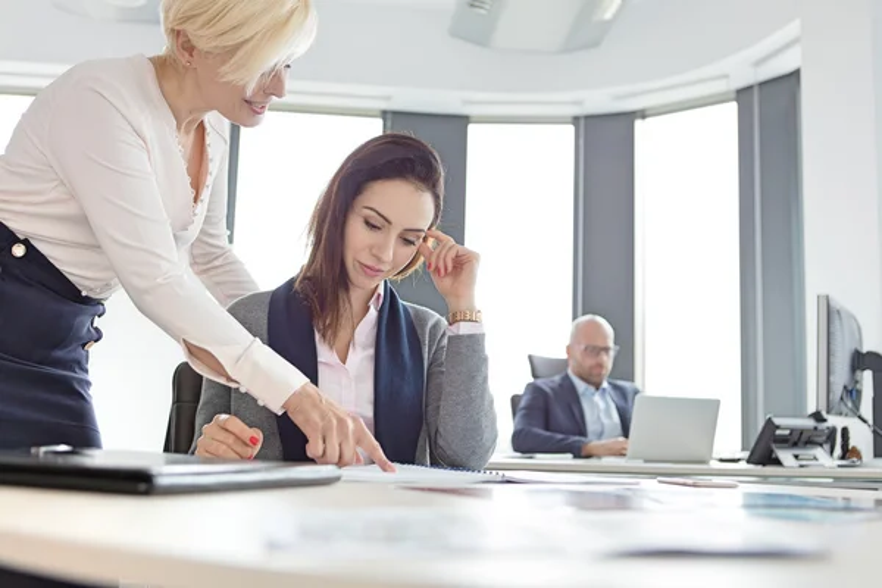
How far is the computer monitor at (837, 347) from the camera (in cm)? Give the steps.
Endpoints: (831, 296), (830, 414)
True size ≈ 38.5 cm
Size in pixels = √((831 - 830)² + (414 - 296)²) = 118 px
Focal length ≈ 960 px
Depth = focal length × true size / size in pixels = 960 × 38.5 / 118 = 313.2 cm
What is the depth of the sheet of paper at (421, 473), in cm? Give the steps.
Endpoints: (341, 471), (502, 479)
True size ≈ 17.2 cm
Size in pixels = √((502 - 341)² + (479 - 471)²) = 161 px
Depth = focal length × true size / size in pixels = 960 × 17.2 / 161 = 102.6 cm
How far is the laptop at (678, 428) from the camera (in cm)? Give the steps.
Endpoints: (630, 428), (716, 428)
True size ≈ 28.8 cm
Size in pixels = 716 - 630 = 86 px
Depth = focal length × true size / size in pixels = 960 × 28.8 / 86 = 321.5 cm
